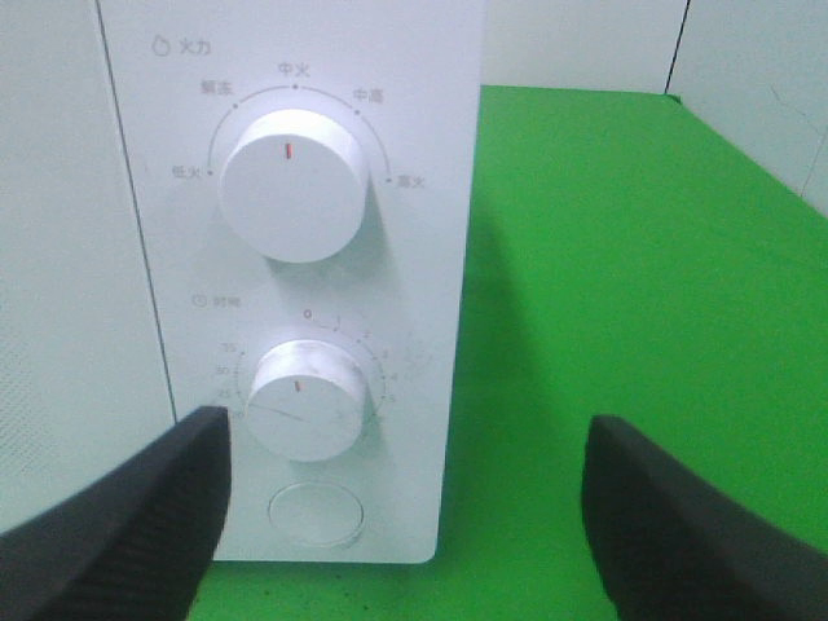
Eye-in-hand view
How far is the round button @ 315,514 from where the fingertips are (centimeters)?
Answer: It's 13.3 centimeters.
